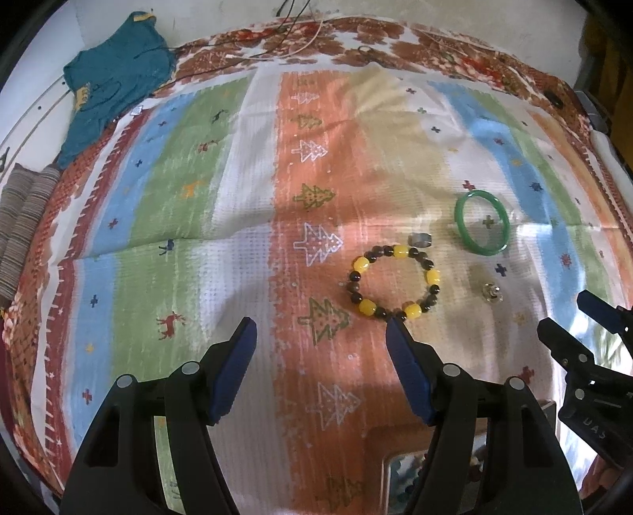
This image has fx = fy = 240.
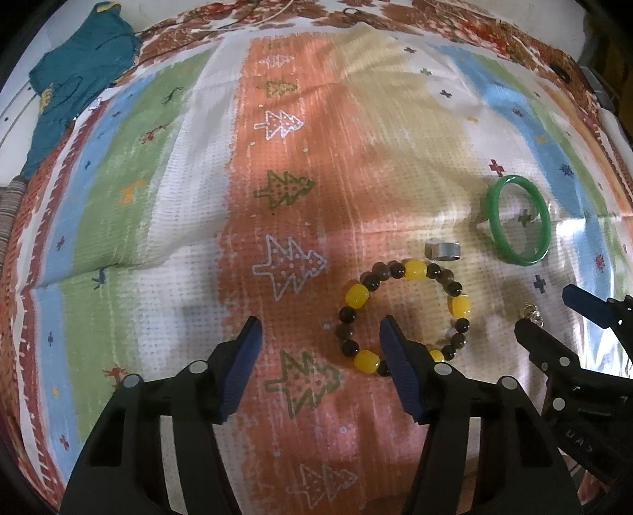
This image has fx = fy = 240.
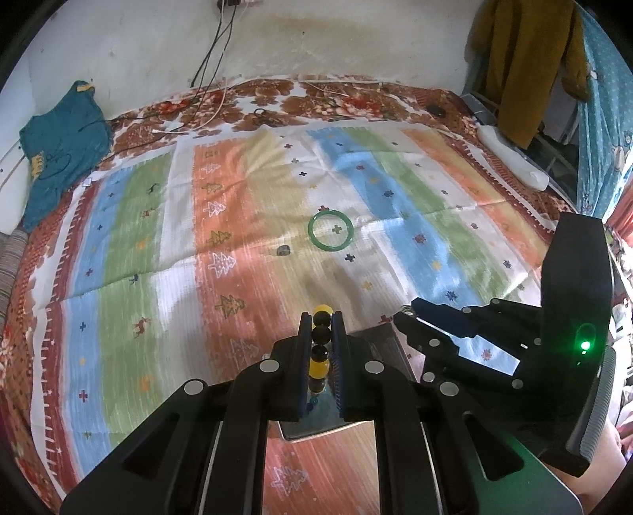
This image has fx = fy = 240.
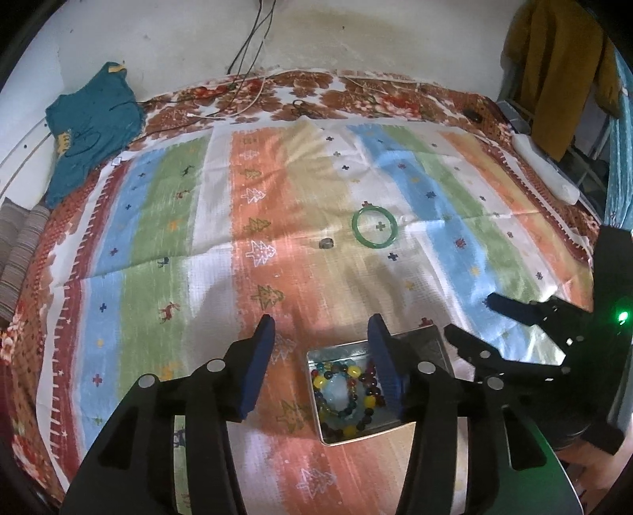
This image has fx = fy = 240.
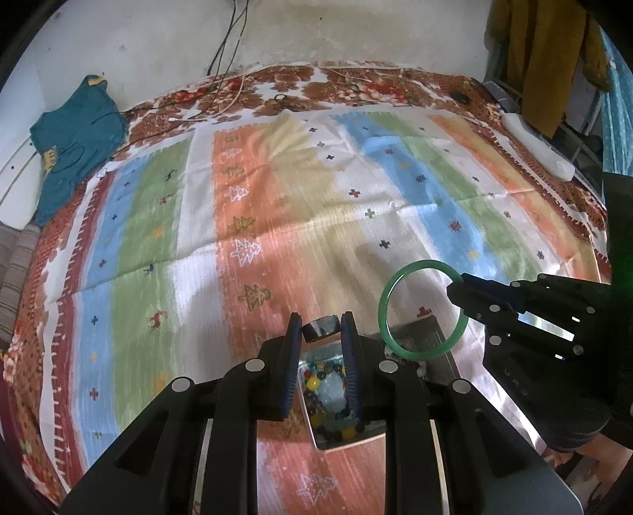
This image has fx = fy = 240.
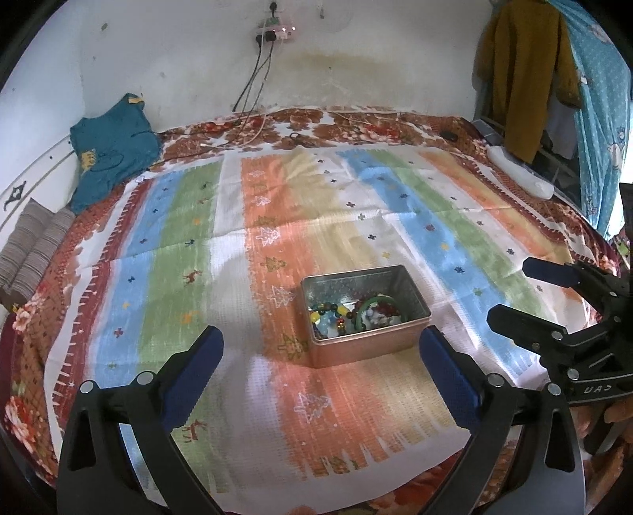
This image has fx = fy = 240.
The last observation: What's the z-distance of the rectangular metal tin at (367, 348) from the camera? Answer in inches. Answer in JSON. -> {"result_in": 10.4}
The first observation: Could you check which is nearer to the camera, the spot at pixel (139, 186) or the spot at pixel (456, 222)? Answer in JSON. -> {"result": "spot at pixel (456, 222)"}
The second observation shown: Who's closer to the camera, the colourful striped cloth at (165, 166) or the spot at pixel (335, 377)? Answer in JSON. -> {"result": "spot at pixel (335, 377)"}
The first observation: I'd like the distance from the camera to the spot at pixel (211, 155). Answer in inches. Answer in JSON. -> {"result_in": 10.8}
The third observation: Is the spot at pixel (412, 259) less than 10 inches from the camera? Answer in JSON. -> {"result": false}
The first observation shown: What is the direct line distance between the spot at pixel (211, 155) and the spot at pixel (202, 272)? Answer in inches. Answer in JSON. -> {"result_in": 6.8}
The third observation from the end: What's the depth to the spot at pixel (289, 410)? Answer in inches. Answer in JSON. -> {"result_in": 8.8}
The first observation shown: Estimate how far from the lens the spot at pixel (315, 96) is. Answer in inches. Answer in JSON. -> {"result_in": 12.8}
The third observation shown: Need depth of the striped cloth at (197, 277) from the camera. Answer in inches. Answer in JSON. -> {"result_in": 12.6}
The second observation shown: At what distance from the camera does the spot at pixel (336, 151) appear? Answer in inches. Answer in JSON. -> {"result_in": 6.8}
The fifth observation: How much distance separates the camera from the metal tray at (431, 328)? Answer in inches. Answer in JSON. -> {"result_in": 8.4}
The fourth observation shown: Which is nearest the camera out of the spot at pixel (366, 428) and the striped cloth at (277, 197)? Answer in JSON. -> {"result": "spot at pixel (366, 428)"}
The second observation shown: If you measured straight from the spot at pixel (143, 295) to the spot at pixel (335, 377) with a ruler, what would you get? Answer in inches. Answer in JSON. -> {"result_in": 5.1}
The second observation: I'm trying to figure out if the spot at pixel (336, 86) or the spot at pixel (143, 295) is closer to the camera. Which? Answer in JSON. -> {"result": "spot at pixel (143, 295)"}
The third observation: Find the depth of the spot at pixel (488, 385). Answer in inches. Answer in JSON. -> {"result_in": 3.6}
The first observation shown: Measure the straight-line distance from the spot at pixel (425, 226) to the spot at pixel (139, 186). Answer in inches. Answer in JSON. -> {"result_in": 14.3}
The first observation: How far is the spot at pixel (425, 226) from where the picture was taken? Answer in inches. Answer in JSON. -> {"result_in": 8.7}
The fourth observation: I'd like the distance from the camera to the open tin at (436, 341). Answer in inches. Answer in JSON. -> {"result_in": 8.9}
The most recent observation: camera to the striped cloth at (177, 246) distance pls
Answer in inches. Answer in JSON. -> {"result_in": 15.6}
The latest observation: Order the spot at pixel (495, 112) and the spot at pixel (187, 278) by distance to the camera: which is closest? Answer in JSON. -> {"result": "spot at pixel (187, 278)"}
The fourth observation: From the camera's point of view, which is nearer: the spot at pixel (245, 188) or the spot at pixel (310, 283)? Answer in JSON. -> {"result": "spot at pixel (310, 283)"}
